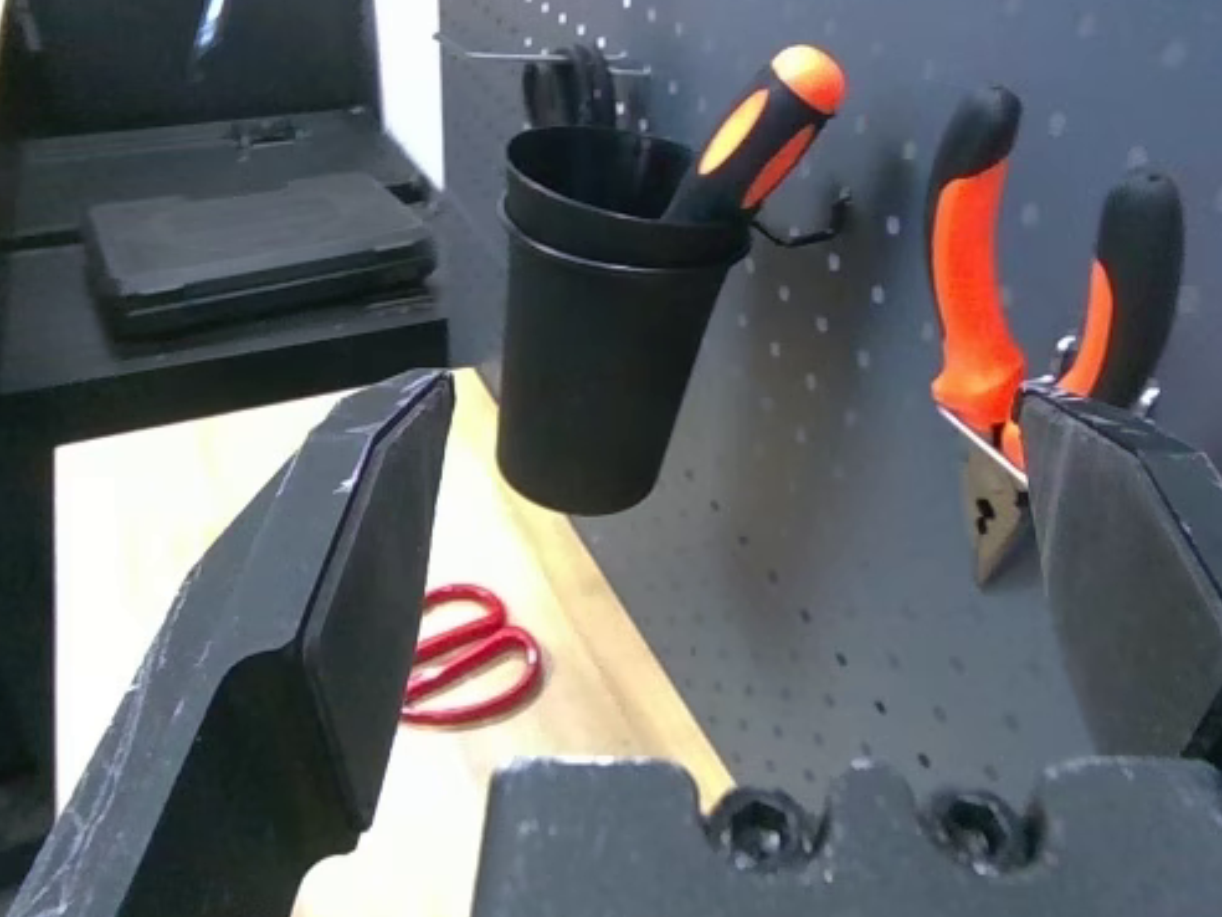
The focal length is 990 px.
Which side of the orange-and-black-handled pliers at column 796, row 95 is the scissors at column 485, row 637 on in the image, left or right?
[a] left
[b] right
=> a
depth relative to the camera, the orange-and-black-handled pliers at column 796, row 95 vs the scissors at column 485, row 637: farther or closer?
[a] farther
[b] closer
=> b
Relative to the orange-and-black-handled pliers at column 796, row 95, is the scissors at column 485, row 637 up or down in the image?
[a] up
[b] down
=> b
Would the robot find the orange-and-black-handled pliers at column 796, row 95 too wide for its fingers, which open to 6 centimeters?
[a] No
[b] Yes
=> a
